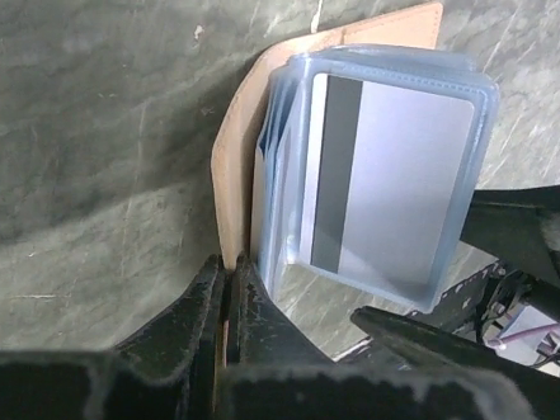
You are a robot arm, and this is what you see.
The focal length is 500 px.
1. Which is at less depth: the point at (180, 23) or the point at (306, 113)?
The point at (180, 23)
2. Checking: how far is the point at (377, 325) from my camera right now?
~17.2 centimeters
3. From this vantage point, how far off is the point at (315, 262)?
~21.3 centimeters
